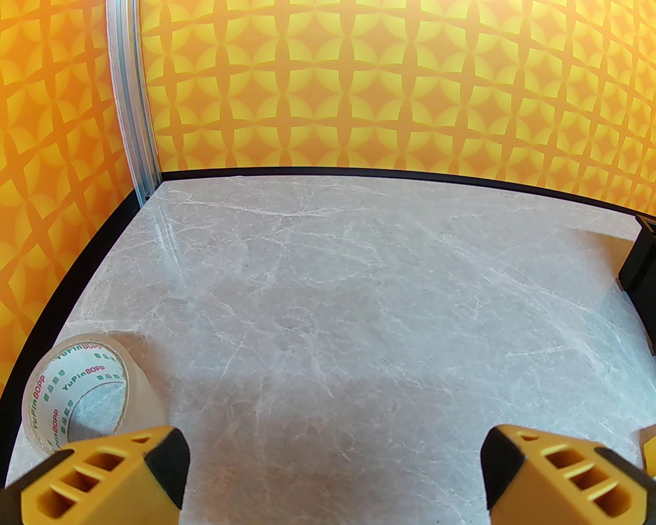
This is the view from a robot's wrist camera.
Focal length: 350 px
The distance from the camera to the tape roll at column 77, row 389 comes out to 174 millimeters.
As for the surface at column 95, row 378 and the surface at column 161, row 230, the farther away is the surface at column 161, row 230.
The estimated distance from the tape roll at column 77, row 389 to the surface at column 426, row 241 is 319 millimeters.
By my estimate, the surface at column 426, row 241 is 316 millimeters from the camera.
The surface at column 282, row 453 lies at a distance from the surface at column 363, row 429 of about 48 millimeters.
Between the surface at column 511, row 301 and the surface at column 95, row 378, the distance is 322 millimeters.
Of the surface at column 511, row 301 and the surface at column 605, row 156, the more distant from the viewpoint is the surface at column 605, row 156.
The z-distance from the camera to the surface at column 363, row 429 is 183 millimeters.
